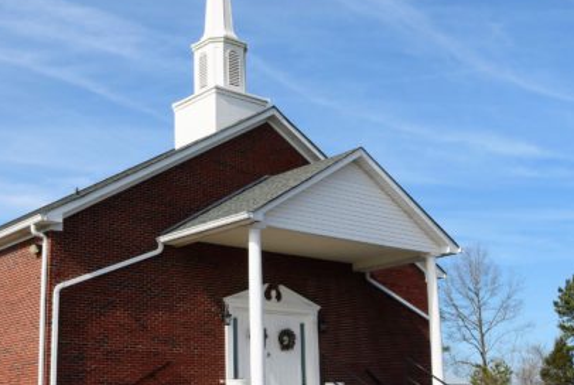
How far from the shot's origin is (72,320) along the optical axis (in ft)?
57.2

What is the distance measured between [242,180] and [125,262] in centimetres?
419

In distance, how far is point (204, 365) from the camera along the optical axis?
19355 millimetres

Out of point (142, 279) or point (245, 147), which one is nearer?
point (142, 279)

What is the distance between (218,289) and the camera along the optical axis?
19.9 meters

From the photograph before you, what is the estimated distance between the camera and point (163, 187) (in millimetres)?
19775

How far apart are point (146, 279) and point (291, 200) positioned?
326 centimetres

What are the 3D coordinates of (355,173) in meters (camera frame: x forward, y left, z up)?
(20.11, -1.41, 0.40)

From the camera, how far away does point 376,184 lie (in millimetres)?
20549

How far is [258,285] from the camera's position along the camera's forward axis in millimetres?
17774

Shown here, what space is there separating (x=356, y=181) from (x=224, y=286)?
352cm

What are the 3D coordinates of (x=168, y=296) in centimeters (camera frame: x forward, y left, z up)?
(1908, 236, -208)

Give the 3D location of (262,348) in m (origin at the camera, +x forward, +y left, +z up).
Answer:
(17.44, 0.45, -2.82)

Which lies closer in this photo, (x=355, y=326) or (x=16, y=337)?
(x=16, y=337)

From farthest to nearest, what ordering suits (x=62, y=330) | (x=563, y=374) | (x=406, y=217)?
(x=563, y=374) > (x=406, y=217) > (x=62, y=330)

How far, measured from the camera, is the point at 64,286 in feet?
57.1

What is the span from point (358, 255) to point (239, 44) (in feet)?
20.9

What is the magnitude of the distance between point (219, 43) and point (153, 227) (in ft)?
21.5

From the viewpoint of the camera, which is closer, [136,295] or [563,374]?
[136,295]

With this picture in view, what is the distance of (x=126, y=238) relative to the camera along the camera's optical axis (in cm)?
1870

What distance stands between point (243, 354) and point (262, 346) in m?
2.77

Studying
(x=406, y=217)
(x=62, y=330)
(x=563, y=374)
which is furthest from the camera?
(x=563, y=374)

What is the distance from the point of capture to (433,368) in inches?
826
